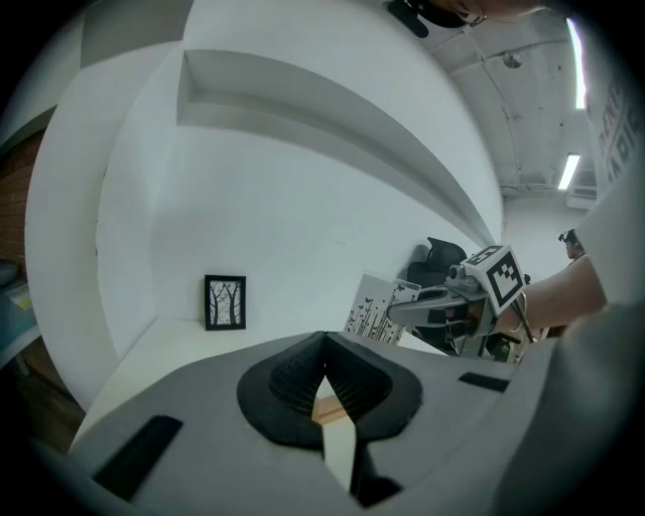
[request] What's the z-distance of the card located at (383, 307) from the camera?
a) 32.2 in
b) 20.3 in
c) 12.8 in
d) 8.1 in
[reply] d
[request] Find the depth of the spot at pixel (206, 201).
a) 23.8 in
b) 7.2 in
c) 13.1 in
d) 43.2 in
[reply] c
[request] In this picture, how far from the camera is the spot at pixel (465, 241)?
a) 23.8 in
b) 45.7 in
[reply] b
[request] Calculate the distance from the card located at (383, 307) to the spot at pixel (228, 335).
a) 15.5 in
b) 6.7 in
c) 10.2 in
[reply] a
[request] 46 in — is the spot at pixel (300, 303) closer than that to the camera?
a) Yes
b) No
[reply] a
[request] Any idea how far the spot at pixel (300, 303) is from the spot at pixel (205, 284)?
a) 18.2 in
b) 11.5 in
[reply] b
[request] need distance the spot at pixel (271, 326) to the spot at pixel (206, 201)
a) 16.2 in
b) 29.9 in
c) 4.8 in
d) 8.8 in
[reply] a
